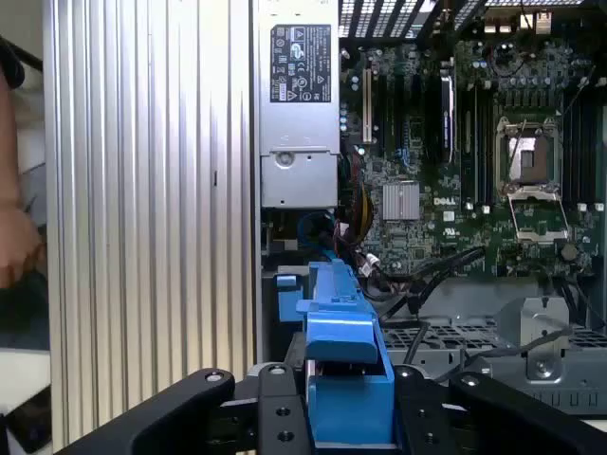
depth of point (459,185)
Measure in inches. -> 17.8 in
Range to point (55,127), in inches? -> 18.6 in
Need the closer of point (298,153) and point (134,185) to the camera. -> point (298,153)
